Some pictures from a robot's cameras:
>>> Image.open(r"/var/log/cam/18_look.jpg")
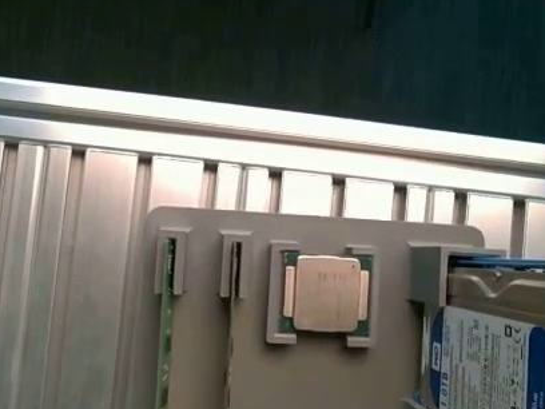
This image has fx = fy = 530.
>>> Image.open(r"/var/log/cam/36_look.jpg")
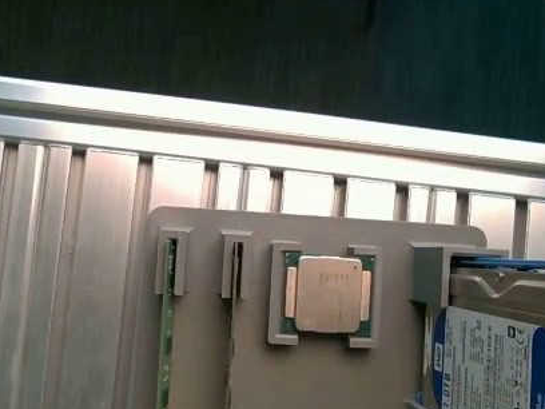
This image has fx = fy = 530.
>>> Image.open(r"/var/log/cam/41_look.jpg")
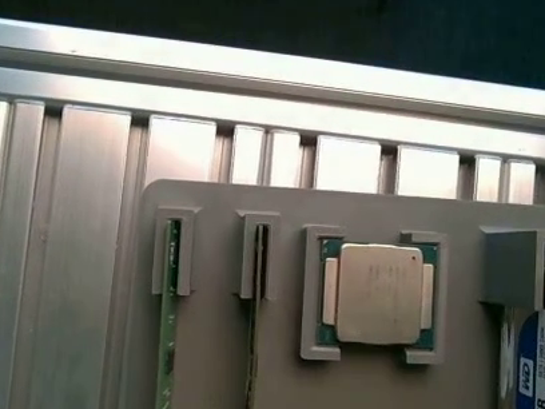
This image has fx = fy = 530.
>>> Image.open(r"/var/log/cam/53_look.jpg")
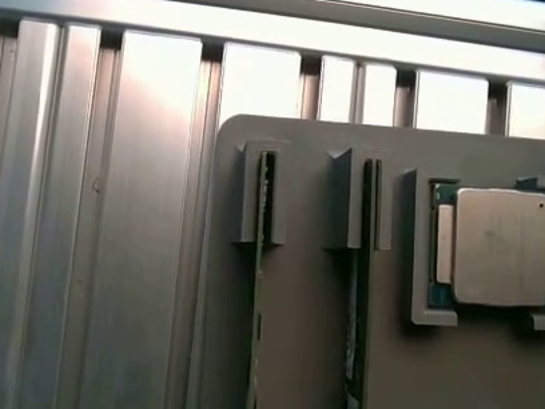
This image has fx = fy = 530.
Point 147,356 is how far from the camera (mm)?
197 mm

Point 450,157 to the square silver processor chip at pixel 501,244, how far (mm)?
40 mm

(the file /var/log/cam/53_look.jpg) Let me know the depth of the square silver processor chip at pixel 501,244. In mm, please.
197 mm

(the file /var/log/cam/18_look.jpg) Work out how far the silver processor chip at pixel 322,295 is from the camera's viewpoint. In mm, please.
303 mm

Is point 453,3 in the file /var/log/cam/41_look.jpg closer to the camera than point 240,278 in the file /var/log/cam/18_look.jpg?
Nope

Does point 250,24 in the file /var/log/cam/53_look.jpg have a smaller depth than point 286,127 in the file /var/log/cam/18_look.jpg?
Yep

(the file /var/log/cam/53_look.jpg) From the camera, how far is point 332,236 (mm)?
201 mm

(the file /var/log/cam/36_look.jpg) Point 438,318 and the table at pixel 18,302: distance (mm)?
244 mm

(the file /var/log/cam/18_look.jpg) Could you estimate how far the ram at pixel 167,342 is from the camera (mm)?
289 mm

